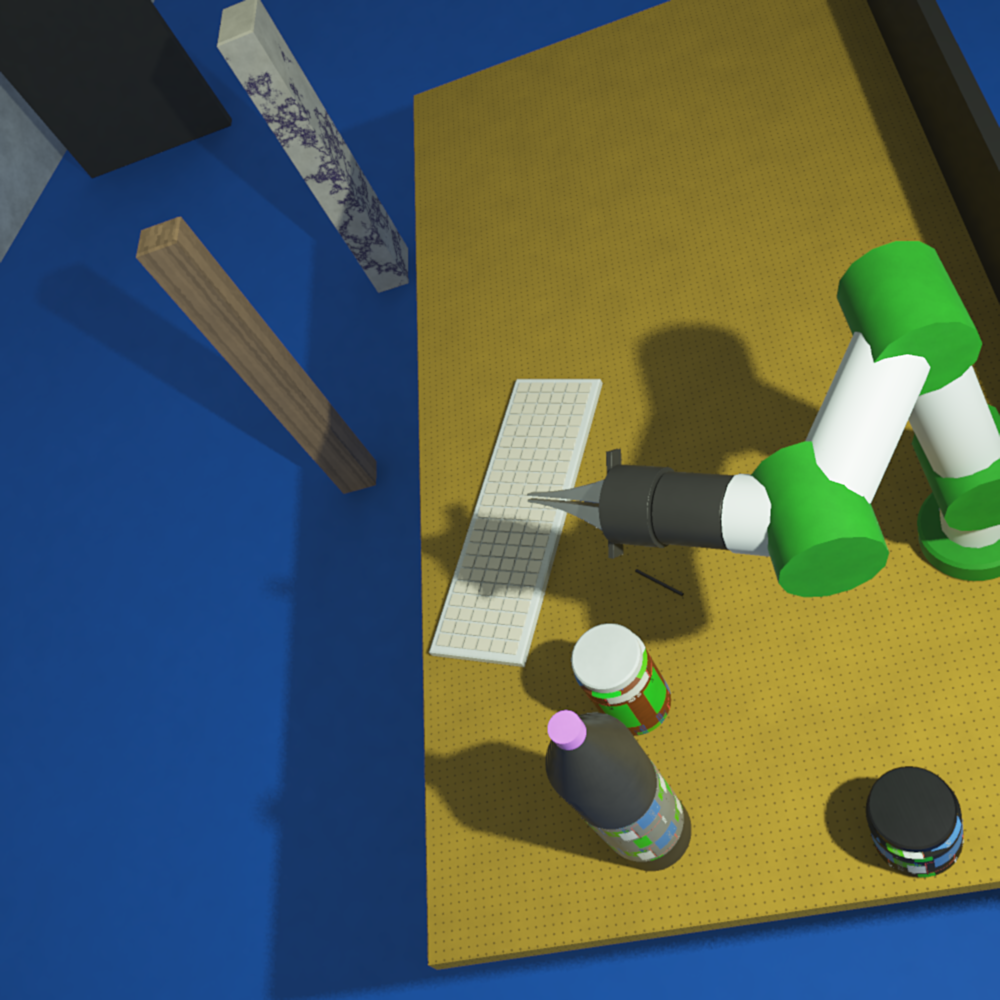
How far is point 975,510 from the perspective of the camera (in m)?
1.112

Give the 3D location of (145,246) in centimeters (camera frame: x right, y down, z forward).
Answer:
(-64.7, -46.2, 201.7)

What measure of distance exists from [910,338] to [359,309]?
2257 millimetres

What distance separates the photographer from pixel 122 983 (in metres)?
2.179

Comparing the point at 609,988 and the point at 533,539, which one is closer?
the point at 533,539

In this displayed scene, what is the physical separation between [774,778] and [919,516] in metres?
0.338

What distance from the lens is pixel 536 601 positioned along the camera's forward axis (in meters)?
1.392

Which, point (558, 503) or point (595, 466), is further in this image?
point (595, 466)

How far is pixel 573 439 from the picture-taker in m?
1.505

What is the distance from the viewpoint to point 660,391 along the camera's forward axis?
1517 millimetres

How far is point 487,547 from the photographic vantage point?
57.49 inches

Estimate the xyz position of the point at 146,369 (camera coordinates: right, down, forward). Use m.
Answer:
(-1.021, -0.377, 3.194)

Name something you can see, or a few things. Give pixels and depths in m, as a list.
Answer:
- jar (915, 821): 1.022 m
- bottle (617, 789): 0.992 m

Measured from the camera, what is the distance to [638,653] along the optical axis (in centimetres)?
116.7

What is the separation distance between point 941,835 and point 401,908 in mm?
1283

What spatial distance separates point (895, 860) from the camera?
1.055 meters

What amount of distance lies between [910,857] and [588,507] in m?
0.441
